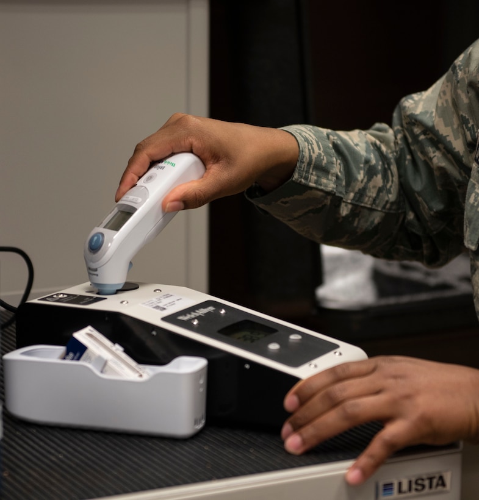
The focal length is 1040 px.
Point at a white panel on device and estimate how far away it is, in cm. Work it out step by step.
Position in the image: (217, 327)
Edges: (29, 302), (363, 358)
Apparent size = √((363 − 29)² + (358 − 302)²) = 339 px
Real size ≈ 28.0 cm
Distance = focal length × real size ÷ apparent size = 1040 × 28.0 ÷ 339 = 85.9 cm
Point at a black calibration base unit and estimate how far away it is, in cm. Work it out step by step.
Position in the image: (194, 332)
Edges: (26, 302), (363, 358)
Apparent size = √((363 − 26)² + (358 − 302)²) = 342 px
Real size ≈ 27.7 cm
Distance = focal length × real size ÷ apparent size = 1040 × 27.7 ÷ 342 = 84.2 cm
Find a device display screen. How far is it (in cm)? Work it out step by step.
Position in the image: (247, 331)
Edges: (218, 330), (277, 331)
Apparent size = √((277 − 218)² + (331 − 330)²) = 59 px
Real size ≈ 4.9 cm
Distance = focal length × real size ÷ apparent size = 1040 × 4.9 ÷ 59 = 86.4 cm
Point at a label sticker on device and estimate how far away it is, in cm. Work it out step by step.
Position in the image: (168, 302)
Edges: (141, 304), (194, 300)
Apparent size = √((194 − 141)² + (304 − 300)²) = 53 px
Real size ≈ 4.6 cm
Distance = focal length × real size ÷ apparent size = 1040 × 4.6 ÷ 53 = 90.3 cm
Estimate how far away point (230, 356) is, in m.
0.809
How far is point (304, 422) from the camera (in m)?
0.784
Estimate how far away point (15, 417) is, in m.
0.828
